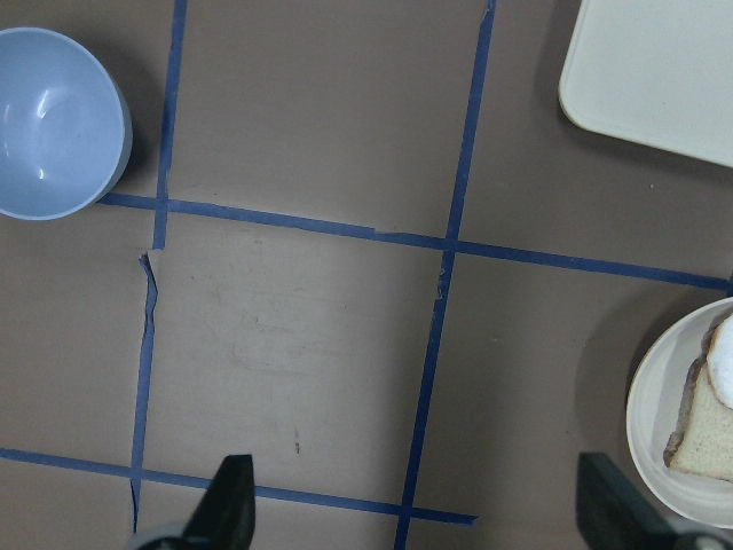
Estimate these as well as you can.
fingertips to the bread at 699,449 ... 39.2cm
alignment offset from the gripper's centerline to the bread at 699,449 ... 25.9cm to the right / 11.7cm down
